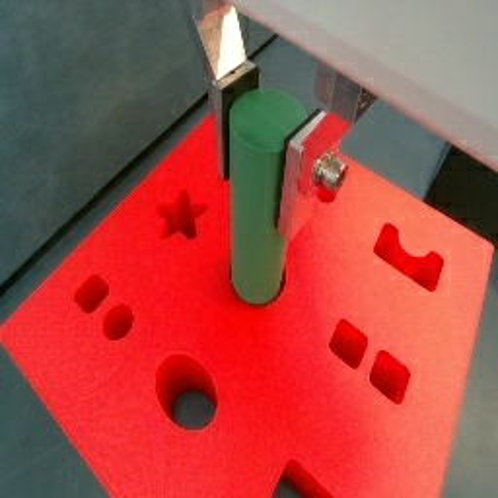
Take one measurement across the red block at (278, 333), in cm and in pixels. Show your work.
Actual size ≈ 25.2 cm
Endpoints: (45, 282), (465, 375)
Size in pixels = sqrt((465 - 45)^2 + (375 - 282)^2) = 430 px
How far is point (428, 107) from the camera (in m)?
0.063
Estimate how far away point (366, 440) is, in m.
0.151
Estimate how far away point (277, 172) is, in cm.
12.4
